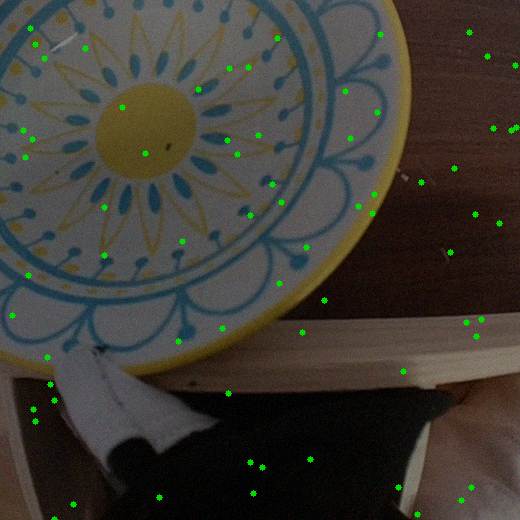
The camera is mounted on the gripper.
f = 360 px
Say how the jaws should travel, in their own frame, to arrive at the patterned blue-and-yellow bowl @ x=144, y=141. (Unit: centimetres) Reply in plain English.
In the end effector's own frame, reaching the patterned blue-and-yellow bowl @ x=144, y=141 takes a move of 3.4 cm to the left, 7.9 cm up and 4.5 cm forward.
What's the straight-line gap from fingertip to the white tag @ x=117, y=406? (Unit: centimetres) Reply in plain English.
The Euclidean distance from the gripper fingertips to the white tag @ x=117, y=406 is 5.4 cm.
